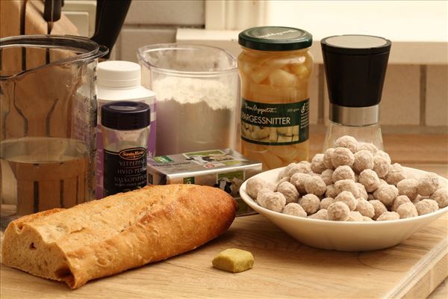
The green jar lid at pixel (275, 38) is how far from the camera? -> 1.26 metres.
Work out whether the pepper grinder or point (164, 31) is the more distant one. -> Point (164, 31).
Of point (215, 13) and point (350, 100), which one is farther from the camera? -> Point (215, 13).
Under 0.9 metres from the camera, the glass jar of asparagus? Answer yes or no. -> No.
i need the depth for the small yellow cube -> 1.12 metres.
